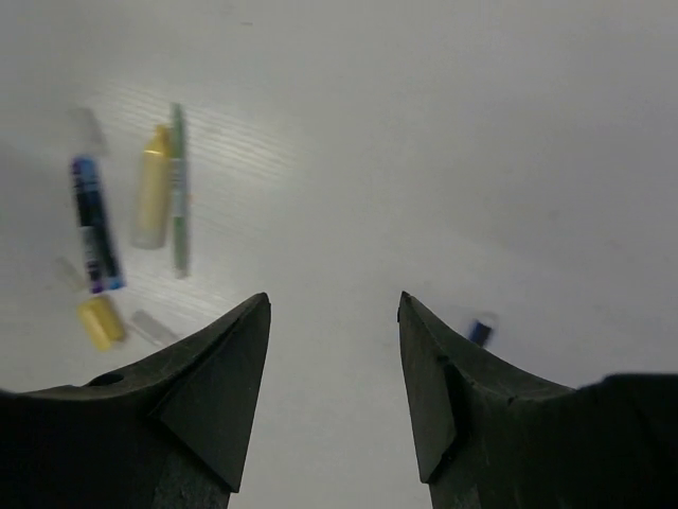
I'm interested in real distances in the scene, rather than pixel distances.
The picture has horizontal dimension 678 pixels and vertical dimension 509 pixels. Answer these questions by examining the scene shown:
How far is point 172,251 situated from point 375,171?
0.186 metres

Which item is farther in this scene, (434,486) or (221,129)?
(221,129)

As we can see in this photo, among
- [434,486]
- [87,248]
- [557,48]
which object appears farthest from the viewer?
[87,248]

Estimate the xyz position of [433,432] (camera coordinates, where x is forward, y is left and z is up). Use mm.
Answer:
(91, -19, -40)

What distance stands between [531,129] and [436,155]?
79 mm

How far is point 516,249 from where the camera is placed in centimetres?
35.1

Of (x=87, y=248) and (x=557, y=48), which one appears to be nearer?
(x=557, y=48)

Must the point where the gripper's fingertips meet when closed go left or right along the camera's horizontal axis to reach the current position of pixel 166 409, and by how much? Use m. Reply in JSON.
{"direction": "left", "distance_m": 0.025}

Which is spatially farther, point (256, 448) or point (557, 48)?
point (256, 448)

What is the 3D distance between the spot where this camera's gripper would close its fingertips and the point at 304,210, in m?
0.210

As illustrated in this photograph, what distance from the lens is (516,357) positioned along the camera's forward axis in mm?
363

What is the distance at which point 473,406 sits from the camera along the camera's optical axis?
62 millimetres

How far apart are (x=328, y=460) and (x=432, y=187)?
0.857 feet

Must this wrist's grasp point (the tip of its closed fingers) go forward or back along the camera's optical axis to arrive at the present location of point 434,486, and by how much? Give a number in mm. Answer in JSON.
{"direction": "back", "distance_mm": 60}

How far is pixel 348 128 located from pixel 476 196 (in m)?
0.120

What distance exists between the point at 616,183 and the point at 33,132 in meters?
0.489

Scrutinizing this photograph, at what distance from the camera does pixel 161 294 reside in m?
0.361

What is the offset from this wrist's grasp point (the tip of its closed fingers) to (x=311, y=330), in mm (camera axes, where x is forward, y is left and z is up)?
(214, 25, -49)

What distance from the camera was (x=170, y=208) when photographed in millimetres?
351

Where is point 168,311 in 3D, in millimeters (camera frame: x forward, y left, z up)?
(363, 156, -51)

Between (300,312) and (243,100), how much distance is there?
183 mm

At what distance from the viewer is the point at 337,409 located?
1.219ft

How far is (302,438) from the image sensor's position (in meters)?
0.376

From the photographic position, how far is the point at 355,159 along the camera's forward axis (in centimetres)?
34.4

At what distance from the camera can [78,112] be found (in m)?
0.343

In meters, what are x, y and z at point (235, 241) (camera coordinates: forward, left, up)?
(0.355, 0.095, 0.010)

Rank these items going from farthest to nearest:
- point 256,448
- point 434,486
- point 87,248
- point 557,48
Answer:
point 256,448
point 87,248
point 557,48
point 434,486
